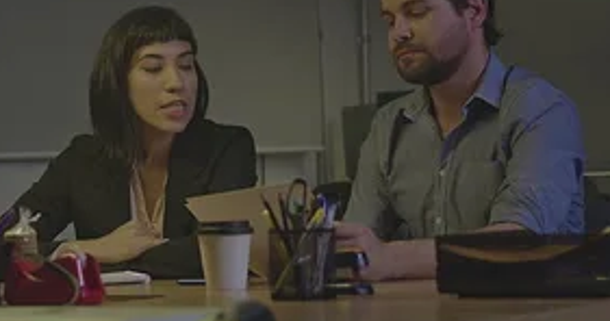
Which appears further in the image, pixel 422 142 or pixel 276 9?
pixel 276 9

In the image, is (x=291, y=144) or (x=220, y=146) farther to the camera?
(x=291, y=144)

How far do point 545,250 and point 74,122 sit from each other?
12.0 ft

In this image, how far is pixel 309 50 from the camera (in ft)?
21.7

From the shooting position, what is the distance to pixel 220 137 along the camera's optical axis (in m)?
3.58

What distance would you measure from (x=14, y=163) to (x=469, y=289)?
3.52 meters

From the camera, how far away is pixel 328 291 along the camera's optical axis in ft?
6.78

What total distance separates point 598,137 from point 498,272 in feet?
16.6

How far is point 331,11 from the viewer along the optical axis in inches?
268

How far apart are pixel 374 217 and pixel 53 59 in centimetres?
241

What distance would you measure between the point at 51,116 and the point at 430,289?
11.0 feet

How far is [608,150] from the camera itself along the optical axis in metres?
6.86

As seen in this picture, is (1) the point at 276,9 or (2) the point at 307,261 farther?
(1) the point at 276,9

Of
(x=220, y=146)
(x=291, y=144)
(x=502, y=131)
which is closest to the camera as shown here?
(x=502, y=131)

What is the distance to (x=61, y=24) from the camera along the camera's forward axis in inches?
211

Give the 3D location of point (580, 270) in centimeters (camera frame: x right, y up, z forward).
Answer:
(32, -13, 190)

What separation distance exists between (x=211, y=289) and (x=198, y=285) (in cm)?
23

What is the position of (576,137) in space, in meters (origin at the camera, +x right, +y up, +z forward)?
(0.50, 0.04, 2.97)

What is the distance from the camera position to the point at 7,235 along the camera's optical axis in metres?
2.27

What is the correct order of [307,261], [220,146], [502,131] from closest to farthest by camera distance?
1. [307,261]
2. [502,131]
3. [220,146]

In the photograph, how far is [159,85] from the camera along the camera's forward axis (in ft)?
11.5

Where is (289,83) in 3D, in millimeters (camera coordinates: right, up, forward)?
(-61, 309, 6469)

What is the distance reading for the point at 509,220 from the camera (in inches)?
110
